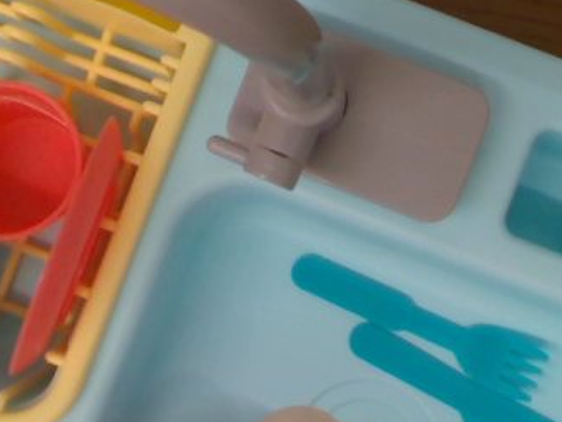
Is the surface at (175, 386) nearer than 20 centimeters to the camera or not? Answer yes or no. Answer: No.
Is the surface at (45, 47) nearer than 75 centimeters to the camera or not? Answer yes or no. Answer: Yes.
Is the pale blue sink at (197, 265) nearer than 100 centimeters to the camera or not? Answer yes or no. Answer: Yes.
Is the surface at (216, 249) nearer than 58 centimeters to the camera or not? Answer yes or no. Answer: Yes.
